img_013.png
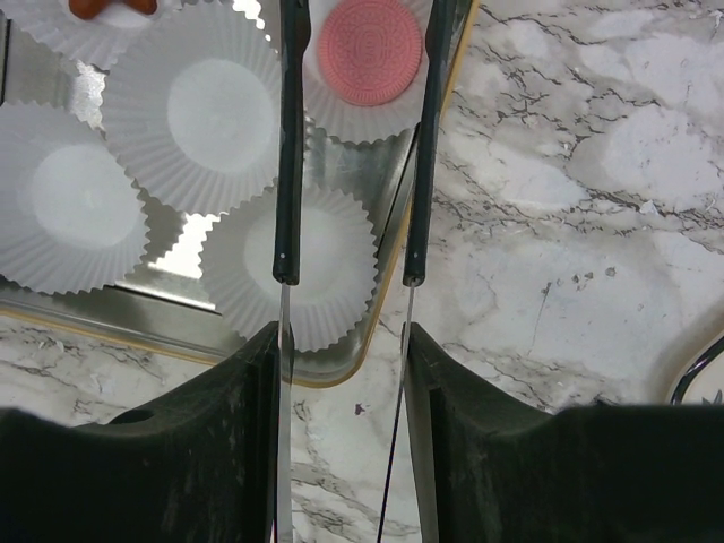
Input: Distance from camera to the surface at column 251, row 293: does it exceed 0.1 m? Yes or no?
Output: Yes
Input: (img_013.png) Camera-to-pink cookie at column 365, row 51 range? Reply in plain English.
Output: The pink cookie at column 365, row 51 sits about 0.190 m away.
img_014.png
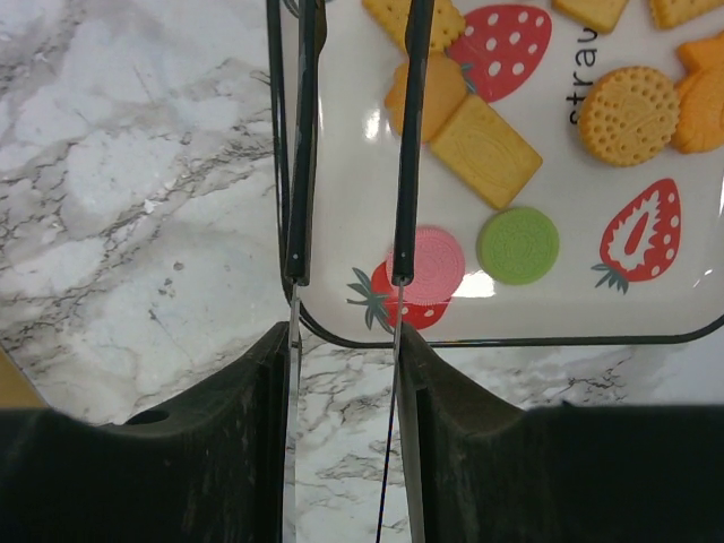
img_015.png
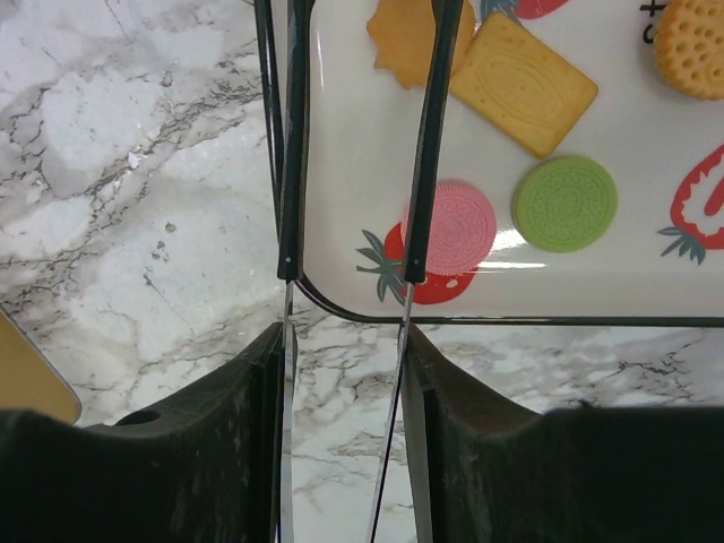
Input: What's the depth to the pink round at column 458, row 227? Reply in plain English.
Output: Roughly 0.210 m from the viewpoint.
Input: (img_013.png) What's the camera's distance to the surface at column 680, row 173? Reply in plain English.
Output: About 0.225 m.
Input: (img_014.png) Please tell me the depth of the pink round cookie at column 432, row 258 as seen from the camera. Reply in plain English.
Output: I'd say 0.250 m.
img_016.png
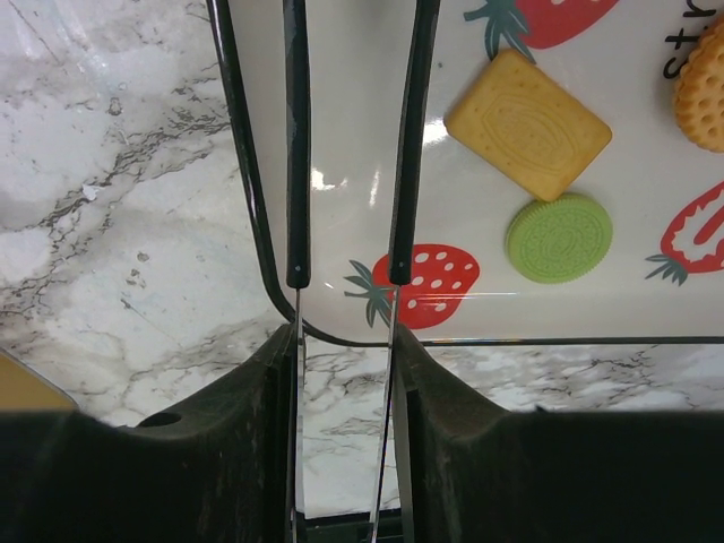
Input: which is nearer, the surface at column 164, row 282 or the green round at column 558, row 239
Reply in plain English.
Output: The green round at column 558, row 239 is closer.
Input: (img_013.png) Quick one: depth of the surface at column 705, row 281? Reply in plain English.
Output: Roughly 0.241 m.
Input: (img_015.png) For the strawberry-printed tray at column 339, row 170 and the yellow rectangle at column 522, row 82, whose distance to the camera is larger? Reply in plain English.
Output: The strawberry-printed tray, by depth.
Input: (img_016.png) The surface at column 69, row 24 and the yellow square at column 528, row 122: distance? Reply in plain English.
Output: The distance is about 0.170 m.
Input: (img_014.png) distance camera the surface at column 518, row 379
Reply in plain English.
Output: Around 0.280 m.
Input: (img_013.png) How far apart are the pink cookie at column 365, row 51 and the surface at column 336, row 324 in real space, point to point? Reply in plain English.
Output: Close to 0.121 m.
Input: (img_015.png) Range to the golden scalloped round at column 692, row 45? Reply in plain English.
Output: I'd say 0.164 m.
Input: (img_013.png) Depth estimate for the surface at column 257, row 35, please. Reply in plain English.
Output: It's about 0.174 m away.
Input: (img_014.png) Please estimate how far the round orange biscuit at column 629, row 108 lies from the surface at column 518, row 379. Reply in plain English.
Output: About 0.165 m, straight-line.
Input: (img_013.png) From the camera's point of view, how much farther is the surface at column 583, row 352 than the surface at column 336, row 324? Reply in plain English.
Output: It's 0.042 m deeper.
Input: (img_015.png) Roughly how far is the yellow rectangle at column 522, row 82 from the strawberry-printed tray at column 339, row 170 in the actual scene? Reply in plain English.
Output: It's about 0.087 m.
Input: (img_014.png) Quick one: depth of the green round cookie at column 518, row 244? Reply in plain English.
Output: Close to 0.247 m.
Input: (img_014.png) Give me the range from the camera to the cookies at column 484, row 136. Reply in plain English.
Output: Roughly 0.225 m.
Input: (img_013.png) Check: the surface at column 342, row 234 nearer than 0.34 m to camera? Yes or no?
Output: Yes
